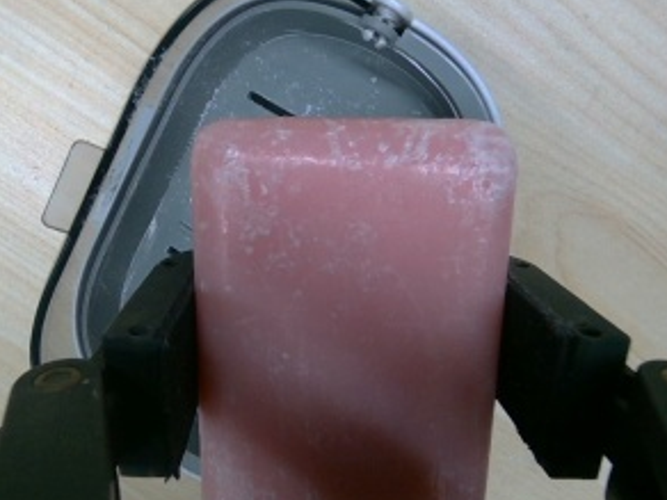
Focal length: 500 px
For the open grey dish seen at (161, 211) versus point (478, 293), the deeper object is the open grey dish seen at (161, 211).
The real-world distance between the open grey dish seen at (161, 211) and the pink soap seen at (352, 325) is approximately 8 cm.
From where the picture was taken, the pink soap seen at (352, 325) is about 8 cm away.
